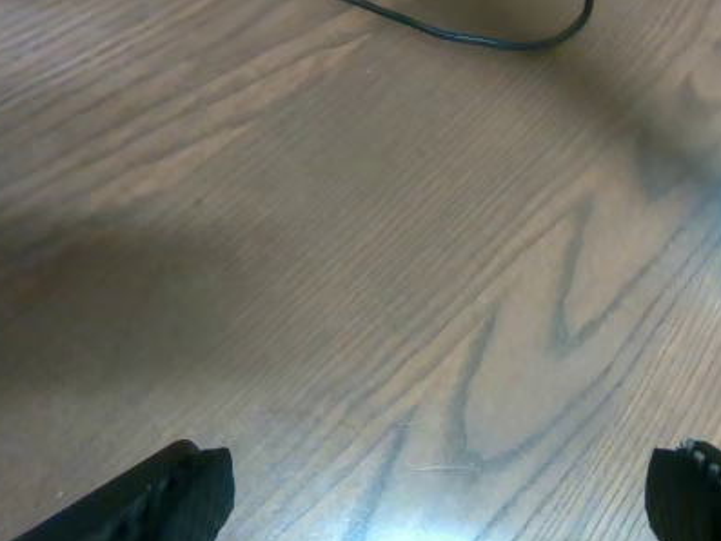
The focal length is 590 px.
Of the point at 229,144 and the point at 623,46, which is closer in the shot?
the point at 229,144

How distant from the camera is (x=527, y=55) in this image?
416 mm

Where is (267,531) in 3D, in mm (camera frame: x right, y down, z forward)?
(-44, 127, 295)

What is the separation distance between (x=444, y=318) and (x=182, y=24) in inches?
9.34

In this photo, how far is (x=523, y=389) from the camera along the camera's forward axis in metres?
0.339

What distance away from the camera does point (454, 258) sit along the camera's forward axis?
1.171 ft

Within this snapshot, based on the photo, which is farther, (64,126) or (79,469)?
(64,126)

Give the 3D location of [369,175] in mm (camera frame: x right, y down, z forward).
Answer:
(7, -58, 363)

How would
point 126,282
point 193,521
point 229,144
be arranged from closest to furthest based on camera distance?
point 193,521
point 126,282
point 229,144

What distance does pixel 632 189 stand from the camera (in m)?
0.397

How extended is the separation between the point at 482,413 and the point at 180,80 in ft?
0.854

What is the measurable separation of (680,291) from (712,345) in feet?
0.140

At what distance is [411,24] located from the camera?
0.405 m

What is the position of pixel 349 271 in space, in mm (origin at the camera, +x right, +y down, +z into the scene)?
(-5, 1, 343)

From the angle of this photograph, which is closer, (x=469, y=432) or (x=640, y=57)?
(x=469, y=432)

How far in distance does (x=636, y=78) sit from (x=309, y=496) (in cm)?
37.5

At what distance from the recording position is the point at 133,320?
1.032ft

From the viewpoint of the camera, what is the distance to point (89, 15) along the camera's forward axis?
364 millimetres

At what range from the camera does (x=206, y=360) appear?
31.5 centimetres

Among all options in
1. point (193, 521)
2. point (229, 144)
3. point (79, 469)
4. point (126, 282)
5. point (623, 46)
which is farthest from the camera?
point (623, 46)

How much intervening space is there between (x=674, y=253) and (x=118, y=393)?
353mm

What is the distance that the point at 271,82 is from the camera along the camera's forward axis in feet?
1.217

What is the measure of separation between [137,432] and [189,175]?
0.455ft
